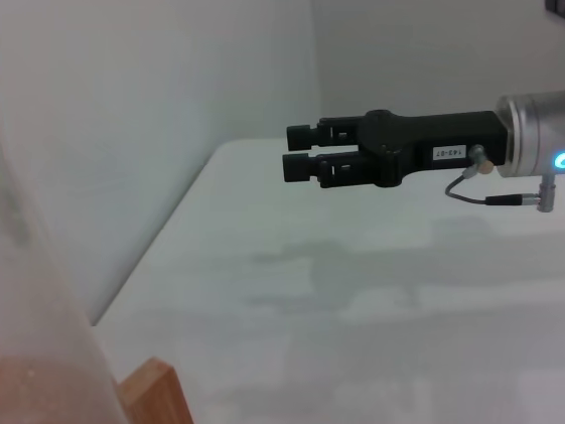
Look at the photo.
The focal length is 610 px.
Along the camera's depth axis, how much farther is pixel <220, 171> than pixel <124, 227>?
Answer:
Around 14.7 centimeters.
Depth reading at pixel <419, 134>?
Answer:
Around 38.8 centimeters.
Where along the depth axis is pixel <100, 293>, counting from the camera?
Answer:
Around 51.3 centimeters.
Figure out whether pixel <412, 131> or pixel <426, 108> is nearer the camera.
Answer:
Pixel <412, 131>.
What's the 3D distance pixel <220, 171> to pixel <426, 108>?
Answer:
Around 49.2 centimeters.
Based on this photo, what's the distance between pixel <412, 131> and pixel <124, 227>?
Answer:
Around 27.6 centimeters.
